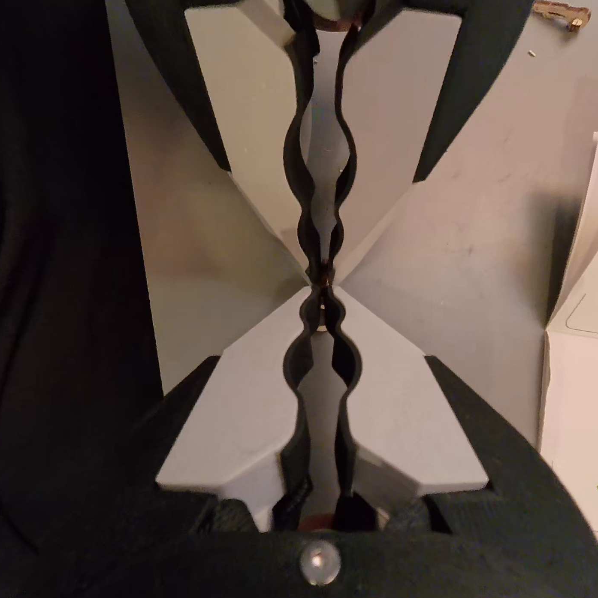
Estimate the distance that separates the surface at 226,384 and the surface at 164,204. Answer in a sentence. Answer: The surface at 226,384 and the surface at 164,204 sit about 12.8cm from each other.
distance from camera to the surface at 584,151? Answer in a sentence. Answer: The picture puts the surface at 584,151 at a depth of 16.9cm.
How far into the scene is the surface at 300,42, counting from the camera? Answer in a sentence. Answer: The camera depth at the surface at 300,42 is 9.4cm.
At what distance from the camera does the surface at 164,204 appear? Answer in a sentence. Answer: The range from the camera to the surface at 164,204 is 18.2cm.
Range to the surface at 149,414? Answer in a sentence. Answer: The surface at 149,414 sits 7.9cm from the camera.
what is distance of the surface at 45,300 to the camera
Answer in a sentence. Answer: The surface at 45,300 has a depth from the camera of 19.9cm.
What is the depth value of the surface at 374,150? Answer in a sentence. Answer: Looking through the camera, the surface at 374,150 is about 10.2cm away.
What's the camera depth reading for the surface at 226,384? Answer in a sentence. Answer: The camera is separated from the surface at 226,384 by 8.5cm.
